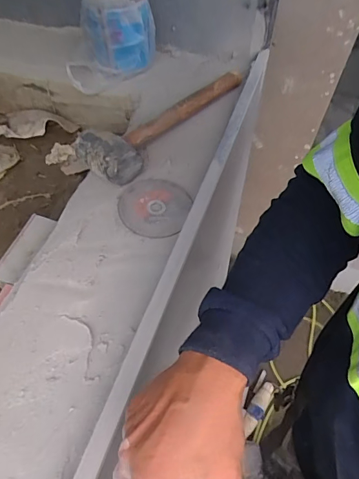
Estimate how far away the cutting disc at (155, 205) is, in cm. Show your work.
Edge pixels: (117, 206), (191, 206)
Actual size across the line of sight ≈ 10.5 cm
Size in pixels = 191 − 117 = 74 px
Focal length ≈ 380 px
Depth = focal length × actual size ÷ size in pixels = 380 × 10.5 ÷ 74 = 53.9 cm
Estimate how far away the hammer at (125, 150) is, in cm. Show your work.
Edge pixels: (74, 148), (241, 81)
Actual size across the line of sight ≈ 29.5 cm
Size in pixels = √((241 − 74)² + (148 − 81)²) = 180 px
Depth = focal length × actual size ÷ size in pixels = 380 × 29.5 ÷ 180 = 62.3 cm
